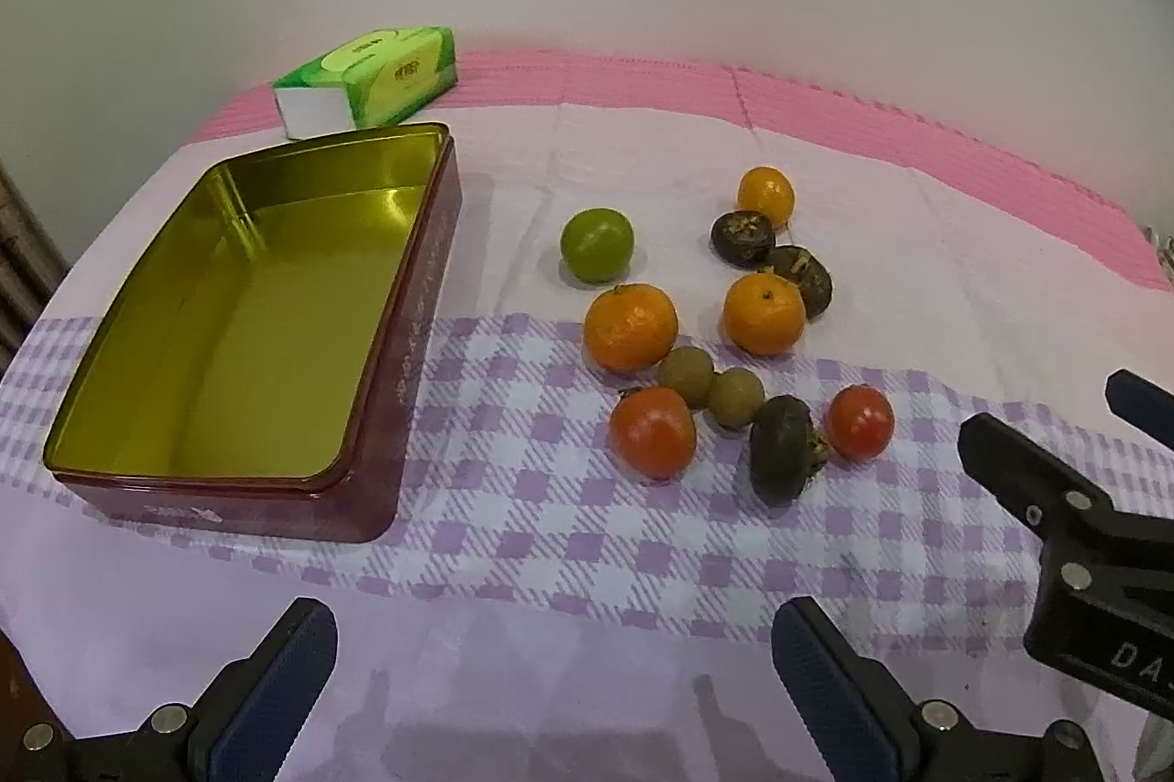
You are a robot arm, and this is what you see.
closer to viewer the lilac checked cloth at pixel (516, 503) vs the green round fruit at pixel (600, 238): lilac checked cloth
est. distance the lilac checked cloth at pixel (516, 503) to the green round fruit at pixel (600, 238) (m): 0.132
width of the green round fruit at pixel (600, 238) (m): 0.035
